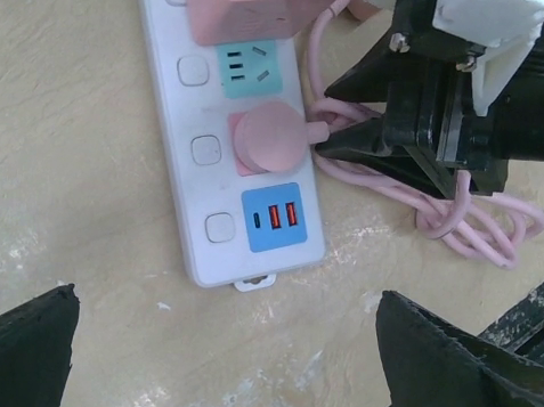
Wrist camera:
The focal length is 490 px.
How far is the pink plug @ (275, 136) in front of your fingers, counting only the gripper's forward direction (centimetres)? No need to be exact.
12 centimetres
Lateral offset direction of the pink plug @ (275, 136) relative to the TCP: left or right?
right
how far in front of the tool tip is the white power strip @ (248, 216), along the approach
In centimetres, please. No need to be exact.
10 centimetres
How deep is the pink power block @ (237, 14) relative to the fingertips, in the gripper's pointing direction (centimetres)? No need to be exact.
13 centimetres
